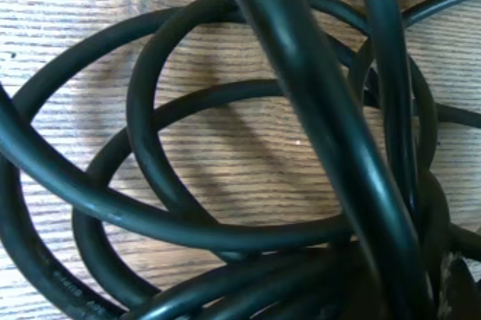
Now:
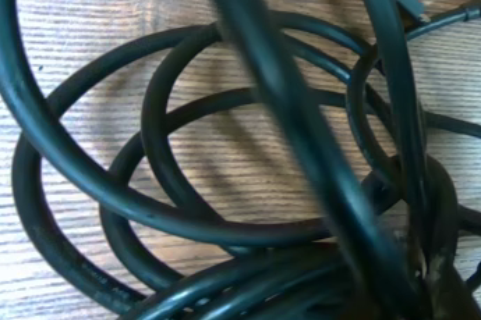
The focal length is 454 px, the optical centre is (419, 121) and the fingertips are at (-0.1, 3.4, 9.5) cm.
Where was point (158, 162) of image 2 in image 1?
[145, 159]
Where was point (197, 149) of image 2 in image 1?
[190, 146]
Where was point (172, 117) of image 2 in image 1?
[165, 111]
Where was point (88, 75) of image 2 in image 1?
[67, 64]
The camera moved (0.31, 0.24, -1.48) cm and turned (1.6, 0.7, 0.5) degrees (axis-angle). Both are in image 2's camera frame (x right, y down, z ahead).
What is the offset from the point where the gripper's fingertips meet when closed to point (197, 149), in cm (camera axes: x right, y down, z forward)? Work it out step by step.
Same point in image 1: (190, 146)
Lens distortion: small
With the camera's turn undone = (190, 146) rotated by (-1.6, -0.7, -0.5) degrees = (183, 161)
Shift in x = 183 - 197 = -14 px
Pixels from centre = 183 - 419 = -236 px
Depth = (focal length * move right - pixels from centre * move ahead) / shift = (454 * 0.31 - (-236) * (-1.48)) / (-14) = (140.74 - 349.28) / (-14) = -208.54 / (-14) = 14.9 cm
Right of the camera = (x - centre x) * depth / focal length = (197 - 419) * 14.9 / 454 = -7.3 cm
Down from the camera = (y - centre y) * depth / focal length = (149 - 121) * 14.9 / 454 = 0.9 cm
From the fingertips = (right, down, depth) - fingertips = (-7.3, 0.9, 14.9) - (-0.1, 3.4, 9.5) = (-7.2, -2.5, 5.4) cm
Between the fingers? no
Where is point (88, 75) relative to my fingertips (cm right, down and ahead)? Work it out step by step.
Same point in image 1: (67, 64)
Lens distortion: small
With the camera's turn undone = (67, 64) rotated by (-1.6, -0.7, -0.5) degrees = (59, 79)
Shift in x = 59 - 88 = -29 px
Pixels from centre = 59 - 419 = -360 px
Depth = (focal length * move right - pixels from centre * move ahead) / shift = (454 * 0.31 - (-360) * (-1.48)) / (-29) = (140.74 - 532.8) / (-29) = -392.06 / (-29) = 13.5 cm
Right of the camera: about -10.0 cm
Down from the camera: about -1.4 cm
From the fingertips = (right, down, depth) - fingertips = (-10.0, -1.4, 13.5) - (-0.1, 3.4, 9.5) = (-9.9, -4.8, 4.0) cm
Between the fingers? no
